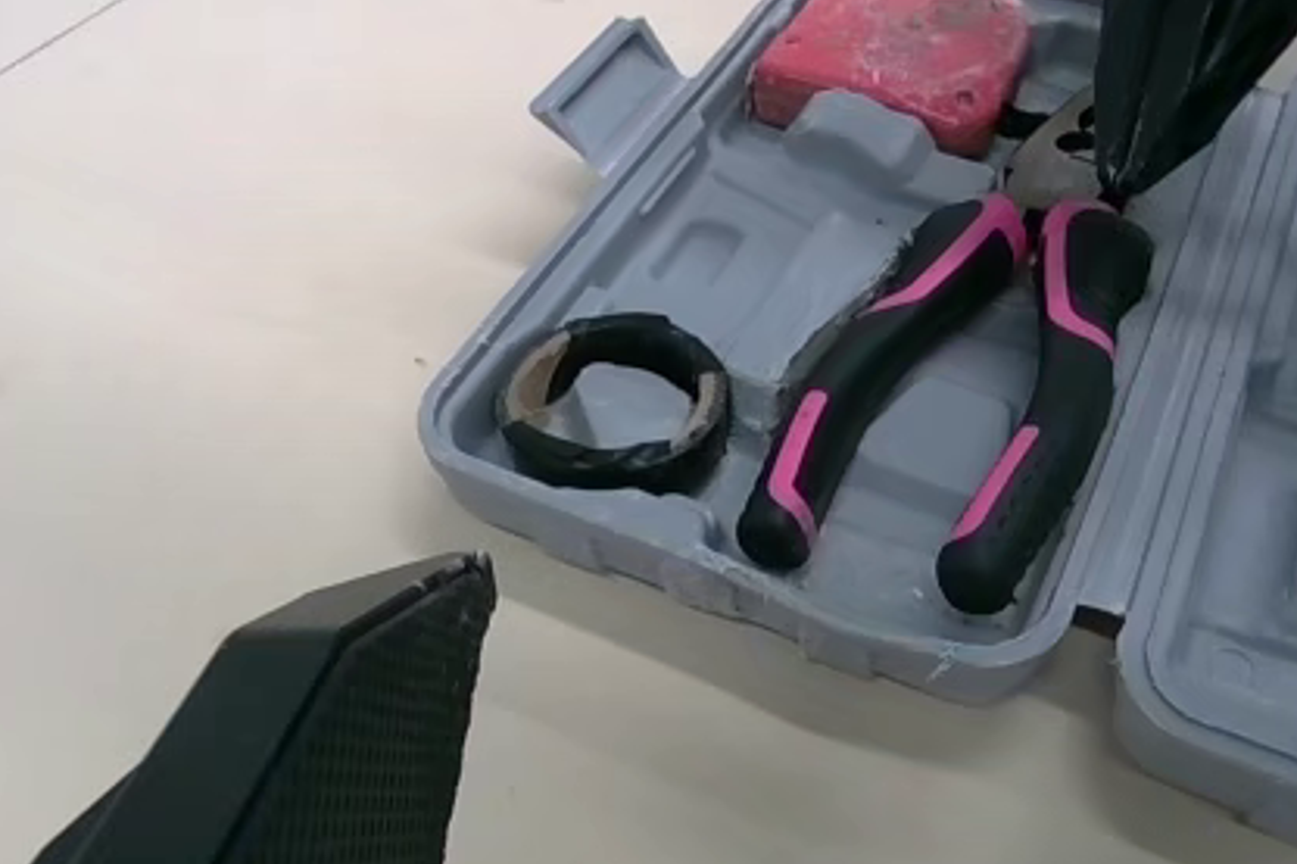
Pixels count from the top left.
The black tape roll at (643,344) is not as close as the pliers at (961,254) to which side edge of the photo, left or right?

Right.

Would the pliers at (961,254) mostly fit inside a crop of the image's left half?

No.

